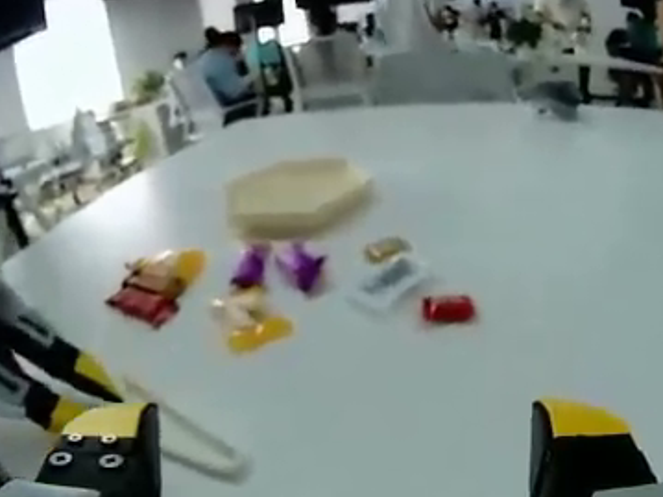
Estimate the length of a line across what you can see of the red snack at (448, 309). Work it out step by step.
True size ≈ 4.3 cm
Opposite edges: (421, 309), (475, 309)
Apparent size = 475 - 421 = 54 px
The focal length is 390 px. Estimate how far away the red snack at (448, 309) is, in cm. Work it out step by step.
Distance = focal length · true size / apparent size = 390 · 4.3 / 54 = 31.1 cm
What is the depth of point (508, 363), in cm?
24.5
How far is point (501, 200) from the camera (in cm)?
47.3
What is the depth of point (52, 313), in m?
0.37
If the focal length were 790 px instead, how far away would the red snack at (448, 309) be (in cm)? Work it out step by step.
Distance = focal length · true size / apparent size = 790 · 4.3 / 54 = 62.9 cm
